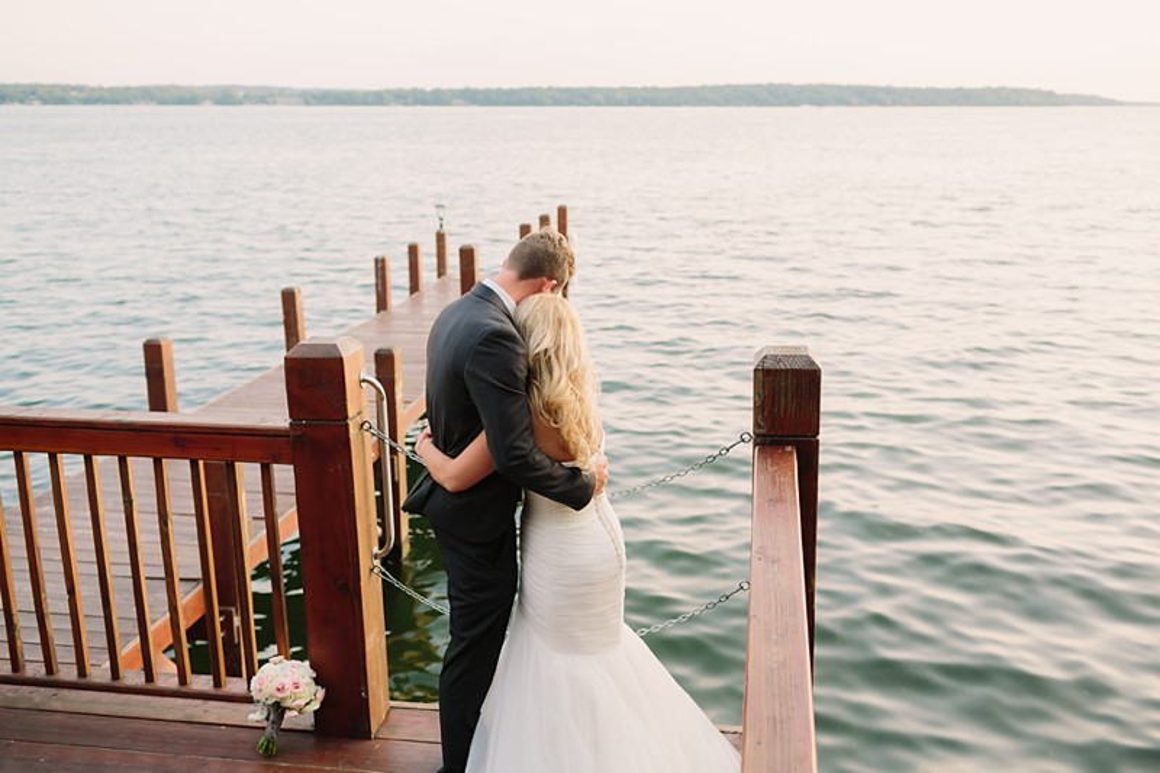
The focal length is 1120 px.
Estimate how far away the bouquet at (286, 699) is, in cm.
388.3
